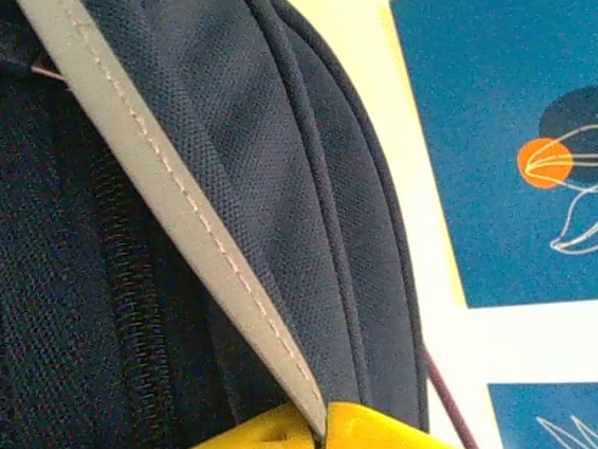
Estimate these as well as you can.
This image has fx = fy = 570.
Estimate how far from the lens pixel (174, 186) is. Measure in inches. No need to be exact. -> 3
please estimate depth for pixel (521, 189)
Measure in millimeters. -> 676
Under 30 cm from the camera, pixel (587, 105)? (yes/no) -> No.
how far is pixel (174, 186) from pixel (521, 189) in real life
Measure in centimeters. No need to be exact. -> 66
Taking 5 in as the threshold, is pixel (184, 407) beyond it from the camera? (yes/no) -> No.
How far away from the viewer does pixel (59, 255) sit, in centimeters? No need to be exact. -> 10
